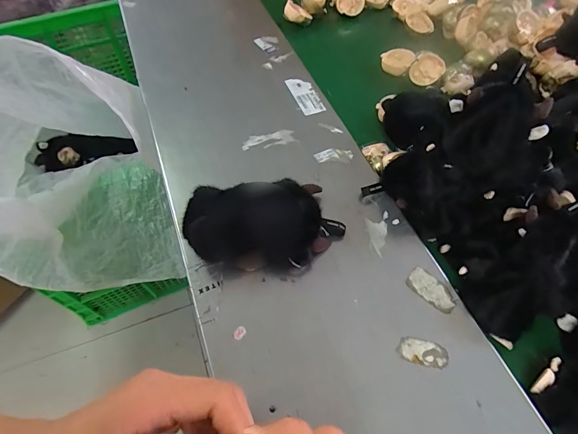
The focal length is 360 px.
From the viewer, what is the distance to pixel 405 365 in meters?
0.311

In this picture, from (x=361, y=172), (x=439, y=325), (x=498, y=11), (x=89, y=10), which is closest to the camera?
(x=439, y=325)

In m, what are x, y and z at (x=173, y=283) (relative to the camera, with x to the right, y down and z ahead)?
(-0.344, 0.200, 1.070)

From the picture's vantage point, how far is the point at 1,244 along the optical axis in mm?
472

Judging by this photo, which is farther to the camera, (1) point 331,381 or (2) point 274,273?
(2) point 274,273

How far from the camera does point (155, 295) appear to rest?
1.047m

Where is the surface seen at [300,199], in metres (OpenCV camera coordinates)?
(0.012, -0.018, 0.371)

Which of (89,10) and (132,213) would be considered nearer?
(132,213)

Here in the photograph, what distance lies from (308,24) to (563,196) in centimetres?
47.6

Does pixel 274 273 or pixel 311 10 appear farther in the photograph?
pixel 311 10

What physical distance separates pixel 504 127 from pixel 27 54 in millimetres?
528

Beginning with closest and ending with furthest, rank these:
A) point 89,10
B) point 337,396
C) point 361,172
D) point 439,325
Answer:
point 337,396 → point 439,325 → point 361,172 → point 89,10

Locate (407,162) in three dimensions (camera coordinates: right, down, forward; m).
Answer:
(0.128, -0.058, 0.386)

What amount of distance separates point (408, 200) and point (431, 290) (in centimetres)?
9.9

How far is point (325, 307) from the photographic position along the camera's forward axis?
341mm

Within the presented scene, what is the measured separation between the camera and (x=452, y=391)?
300mm

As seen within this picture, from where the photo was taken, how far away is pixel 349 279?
1.169ft

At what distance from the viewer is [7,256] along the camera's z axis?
48.3cm

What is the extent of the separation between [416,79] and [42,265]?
62.3 cm

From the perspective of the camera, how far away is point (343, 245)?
0.377 metres

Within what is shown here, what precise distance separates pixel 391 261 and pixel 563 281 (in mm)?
146

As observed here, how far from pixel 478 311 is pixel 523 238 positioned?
79 mm

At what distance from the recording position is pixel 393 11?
0.632 meters
